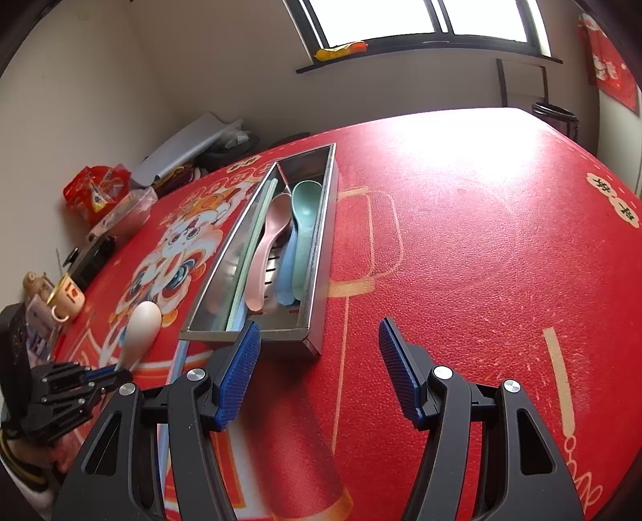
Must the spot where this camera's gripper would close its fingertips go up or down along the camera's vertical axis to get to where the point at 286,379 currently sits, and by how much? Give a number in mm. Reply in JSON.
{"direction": "down", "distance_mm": 35}

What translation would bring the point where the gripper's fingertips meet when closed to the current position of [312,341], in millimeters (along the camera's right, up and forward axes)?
(-3, -7, 10)

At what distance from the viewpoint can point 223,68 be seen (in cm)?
91.3

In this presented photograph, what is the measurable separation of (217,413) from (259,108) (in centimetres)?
136.4

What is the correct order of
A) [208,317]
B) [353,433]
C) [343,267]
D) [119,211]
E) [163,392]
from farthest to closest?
[119,211], [343,267], [208,317], [353,433], [163,392]

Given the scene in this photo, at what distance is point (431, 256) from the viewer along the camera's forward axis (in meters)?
0.174

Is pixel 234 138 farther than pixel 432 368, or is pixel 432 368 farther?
pixel 234 138

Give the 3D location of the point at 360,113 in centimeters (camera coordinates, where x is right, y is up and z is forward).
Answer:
(21.5, 75.6, 104.2)

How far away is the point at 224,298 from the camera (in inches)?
7.50

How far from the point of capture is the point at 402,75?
862 mm

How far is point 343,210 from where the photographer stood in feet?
0.839

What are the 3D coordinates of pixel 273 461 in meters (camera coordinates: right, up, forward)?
(-0.024, -0.112, 0.108)

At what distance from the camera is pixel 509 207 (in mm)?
176

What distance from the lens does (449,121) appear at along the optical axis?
0.368 m

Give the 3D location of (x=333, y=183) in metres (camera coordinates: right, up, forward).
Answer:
(0.018, 0.089, 0.255)

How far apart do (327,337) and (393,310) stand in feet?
0.154

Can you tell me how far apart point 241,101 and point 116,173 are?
741mm

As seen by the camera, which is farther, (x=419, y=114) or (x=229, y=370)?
(x=419, y=114)

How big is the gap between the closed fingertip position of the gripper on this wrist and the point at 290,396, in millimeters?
47

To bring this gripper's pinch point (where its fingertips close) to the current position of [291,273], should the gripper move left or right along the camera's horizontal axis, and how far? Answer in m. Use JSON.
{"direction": "left", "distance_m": 0.020}

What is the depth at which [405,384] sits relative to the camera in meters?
0.078

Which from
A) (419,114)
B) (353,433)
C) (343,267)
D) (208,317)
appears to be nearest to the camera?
(353,433)

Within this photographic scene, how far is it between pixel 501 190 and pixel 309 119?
114.9cm

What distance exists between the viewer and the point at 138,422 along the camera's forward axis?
5.0 cm

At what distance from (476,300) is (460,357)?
41 mm

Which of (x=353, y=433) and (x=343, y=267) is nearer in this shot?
(x=353, y=433)

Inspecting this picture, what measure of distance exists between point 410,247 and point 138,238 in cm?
60.6
